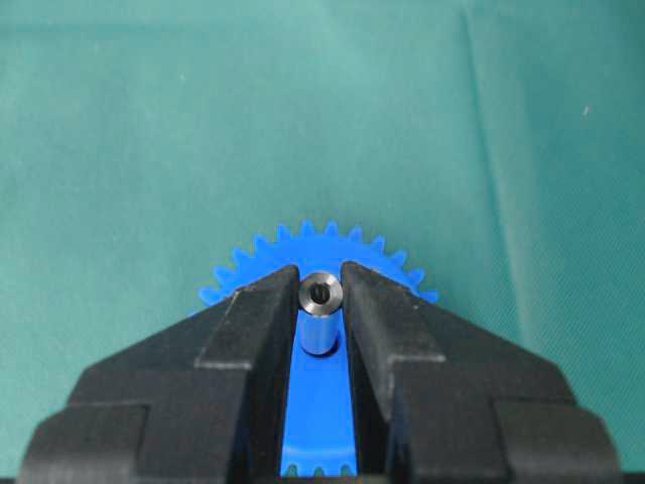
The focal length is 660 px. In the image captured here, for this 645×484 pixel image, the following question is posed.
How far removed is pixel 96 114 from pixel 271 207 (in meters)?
0.088

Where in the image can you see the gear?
(320, 413)

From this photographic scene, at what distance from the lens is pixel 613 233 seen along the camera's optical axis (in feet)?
0.873

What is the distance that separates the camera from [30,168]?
27.1 cm

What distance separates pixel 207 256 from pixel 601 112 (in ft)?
0.587

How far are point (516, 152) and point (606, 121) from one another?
43mm

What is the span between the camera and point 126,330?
246mm

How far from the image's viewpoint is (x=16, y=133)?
0.276m

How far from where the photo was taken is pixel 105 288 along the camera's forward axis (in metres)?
0.254

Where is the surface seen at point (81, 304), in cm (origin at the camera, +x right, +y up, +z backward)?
(-9.1, -2.0, -25.3)

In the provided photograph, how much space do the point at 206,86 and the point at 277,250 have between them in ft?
0.345

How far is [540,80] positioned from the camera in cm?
28.6

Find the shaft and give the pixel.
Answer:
[320,316]

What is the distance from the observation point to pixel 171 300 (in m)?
0.249

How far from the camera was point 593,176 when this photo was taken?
10.76 inches

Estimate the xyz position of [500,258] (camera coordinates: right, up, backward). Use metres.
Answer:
(0.072, -0.003, -0.259)
